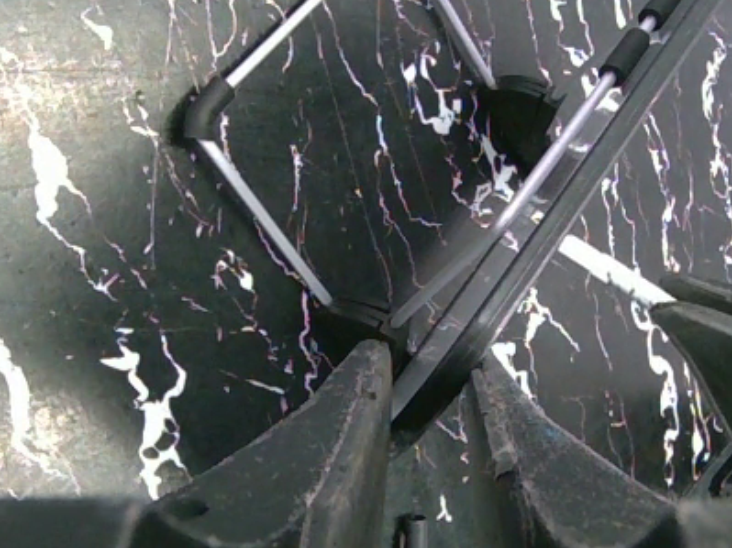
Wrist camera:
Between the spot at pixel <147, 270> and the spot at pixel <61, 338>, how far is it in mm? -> Around 38 mm.
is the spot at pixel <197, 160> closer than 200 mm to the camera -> nope
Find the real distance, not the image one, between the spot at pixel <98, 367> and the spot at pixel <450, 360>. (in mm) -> That's roughly 184 mm.
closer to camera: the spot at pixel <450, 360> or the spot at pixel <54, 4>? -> The spot at pixel <450, 360> is the nearer one.
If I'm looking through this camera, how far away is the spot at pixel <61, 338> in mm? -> It's about 278 mm away.
